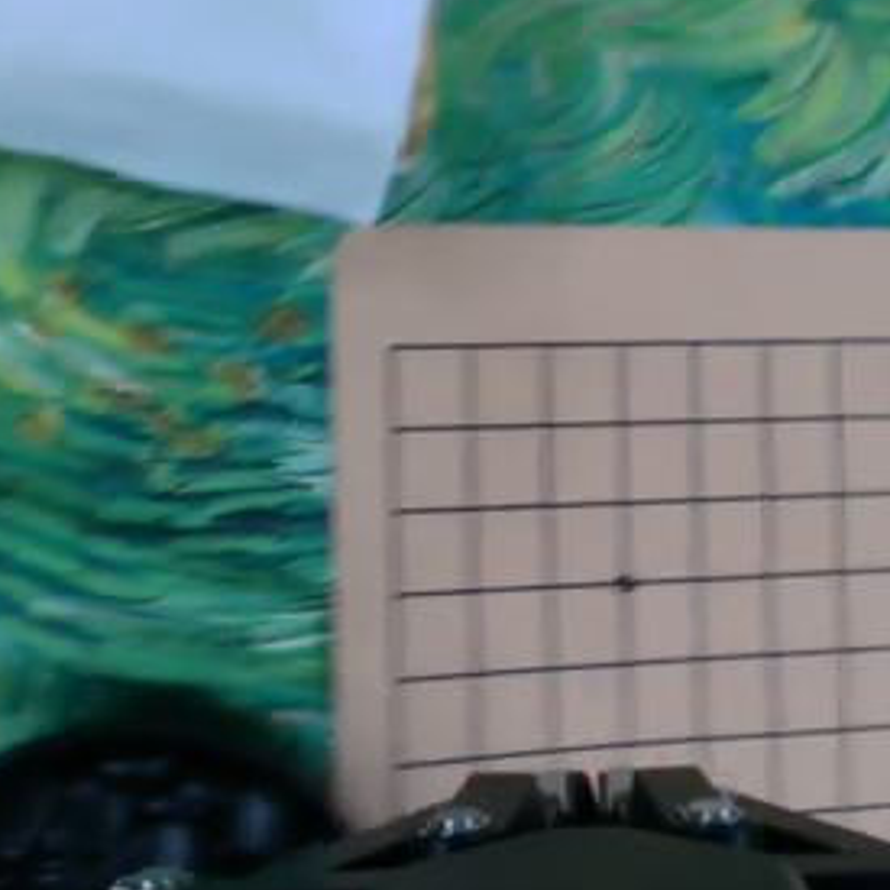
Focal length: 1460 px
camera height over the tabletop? roughly 42.1 centimeters
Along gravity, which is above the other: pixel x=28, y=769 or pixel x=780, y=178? pixel x=28, y=769
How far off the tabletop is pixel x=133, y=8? roughly 6.0 centimeters
